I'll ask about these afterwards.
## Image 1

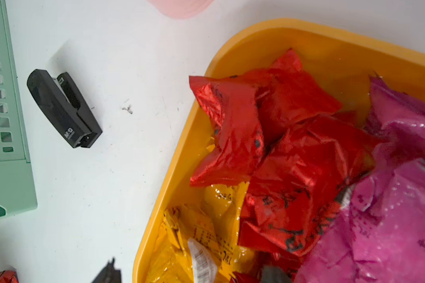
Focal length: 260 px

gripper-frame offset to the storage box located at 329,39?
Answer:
Travel 82 millimetres right, 64 millimetres up and 97 millimetres forward.
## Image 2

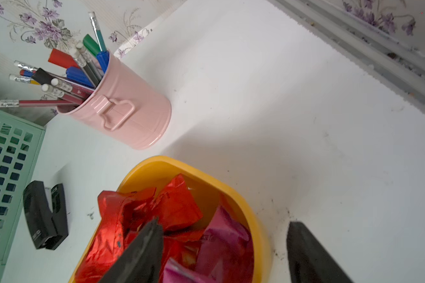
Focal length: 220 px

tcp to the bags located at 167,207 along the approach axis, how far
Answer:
84 millimetres more.
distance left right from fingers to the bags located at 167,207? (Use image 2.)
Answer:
For the bags located at 167,207: 52 millimetres left.
